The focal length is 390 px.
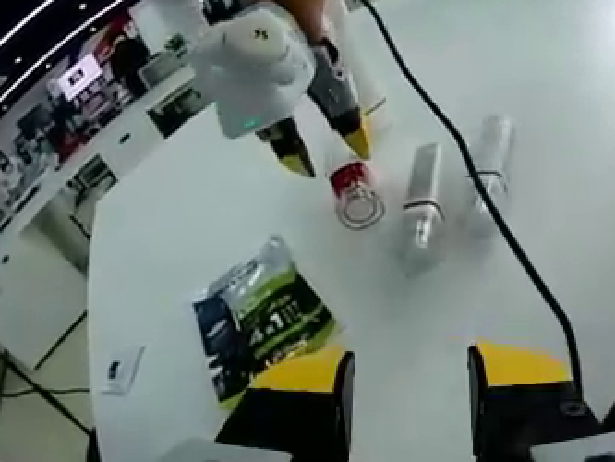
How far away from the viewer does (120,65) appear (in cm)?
372.1

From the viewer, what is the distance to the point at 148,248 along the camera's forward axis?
0.55 metres

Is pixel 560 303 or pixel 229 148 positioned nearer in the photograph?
pixel 560 303

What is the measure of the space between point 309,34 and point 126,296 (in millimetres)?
400

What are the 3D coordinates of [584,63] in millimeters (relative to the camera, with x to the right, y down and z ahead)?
(307, -185, 327)

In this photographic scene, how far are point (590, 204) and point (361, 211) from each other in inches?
7.42

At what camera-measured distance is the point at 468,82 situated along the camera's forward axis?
0.43 metres

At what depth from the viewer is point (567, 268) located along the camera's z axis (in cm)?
20.0

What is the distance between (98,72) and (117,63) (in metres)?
0.84

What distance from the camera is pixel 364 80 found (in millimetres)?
417

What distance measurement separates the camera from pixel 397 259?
28.8 centimetres

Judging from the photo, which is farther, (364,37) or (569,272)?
(364,37)

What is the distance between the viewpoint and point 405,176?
35.7 cm

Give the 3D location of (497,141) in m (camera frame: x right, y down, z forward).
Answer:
(0.153, -0.071, 0.283)

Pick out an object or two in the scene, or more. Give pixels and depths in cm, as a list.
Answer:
- table [608, 74]: 29.2 cm

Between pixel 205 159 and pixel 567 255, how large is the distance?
63.0cm

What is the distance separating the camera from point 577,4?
0.45 metres

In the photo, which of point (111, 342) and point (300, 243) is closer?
point (300, 243)
